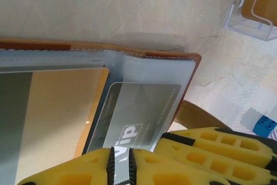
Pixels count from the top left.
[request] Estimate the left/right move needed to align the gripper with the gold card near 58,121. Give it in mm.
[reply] 28 mm to the left, more or less.
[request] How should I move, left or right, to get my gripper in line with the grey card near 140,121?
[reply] Right, judging by the image.
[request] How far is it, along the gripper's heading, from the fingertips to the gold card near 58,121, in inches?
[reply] Approximately 0.3 in.
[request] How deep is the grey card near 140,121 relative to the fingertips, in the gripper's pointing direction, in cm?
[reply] Roughly 3.7 cm.
